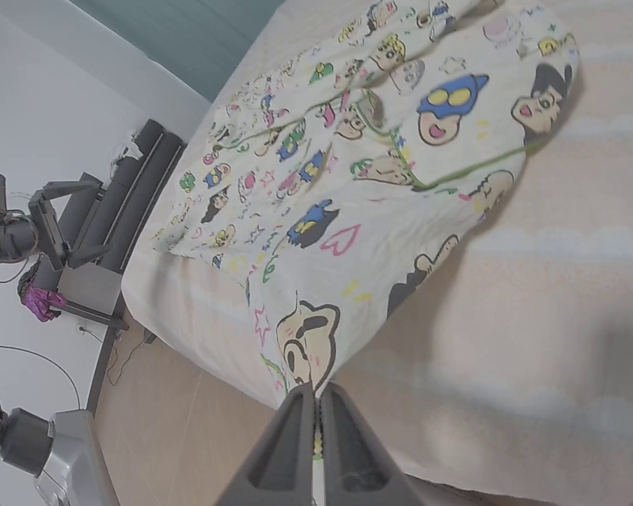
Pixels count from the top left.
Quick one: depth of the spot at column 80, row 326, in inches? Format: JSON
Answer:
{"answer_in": 68.2}
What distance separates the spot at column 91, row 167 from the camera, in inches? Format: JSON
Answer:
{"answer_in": 67.2}
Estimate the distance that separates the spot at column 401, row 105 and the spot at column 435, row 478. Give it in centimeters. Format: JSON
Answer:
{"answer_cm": 26.2}
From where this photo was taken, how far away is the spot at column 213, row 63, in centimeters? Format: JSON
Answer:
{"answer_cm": 177.1}
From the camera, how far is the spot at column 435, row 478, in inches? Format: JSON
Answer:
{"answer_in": 4.3}
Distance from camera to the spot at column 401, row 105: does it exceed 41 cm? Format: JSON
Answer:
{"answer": false}
